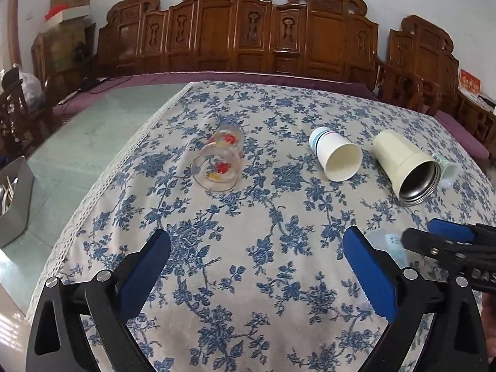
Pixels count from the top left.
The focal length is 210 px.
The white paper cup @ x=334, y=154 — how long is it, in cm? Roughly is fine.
10 centimetres
